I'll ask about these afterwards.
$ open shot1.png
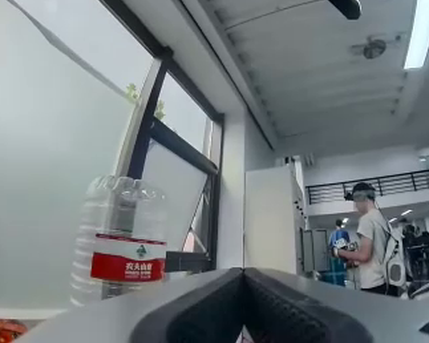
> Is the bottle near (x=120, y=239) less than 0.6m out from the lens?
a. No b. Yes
b
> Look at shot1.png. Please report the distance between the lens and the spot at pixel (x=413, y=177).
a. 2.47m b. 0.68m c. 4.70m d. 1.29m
c
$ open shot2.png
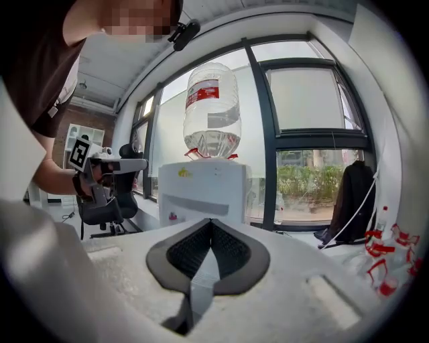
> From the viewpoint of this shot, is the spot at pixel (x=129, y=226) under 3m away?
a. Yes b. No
a
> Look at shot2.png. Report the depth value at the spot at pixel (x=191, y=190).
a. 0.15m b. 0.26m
b
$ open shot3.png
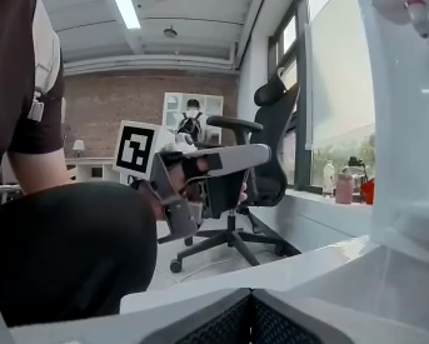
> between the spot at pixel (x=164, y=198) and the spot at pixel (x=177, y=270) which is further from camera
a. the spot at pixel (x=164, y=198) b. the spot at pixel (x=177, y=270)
b
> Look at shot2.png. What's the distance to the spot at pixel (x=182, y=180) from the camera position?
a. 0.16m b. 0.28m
b
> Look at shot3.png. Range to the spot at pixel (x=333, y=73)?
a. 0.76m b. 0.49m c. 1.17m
c
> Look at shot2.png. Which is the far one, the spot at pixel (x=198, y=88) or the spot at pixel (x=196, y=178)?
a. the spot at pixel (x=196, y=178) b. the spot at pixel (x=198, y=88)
b
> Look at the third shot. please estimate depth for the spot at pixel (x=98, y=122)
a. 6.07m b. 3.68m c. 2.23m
b
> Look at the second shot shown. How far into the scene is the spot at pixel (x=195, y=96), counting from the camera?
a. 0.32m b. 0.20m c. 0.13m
a
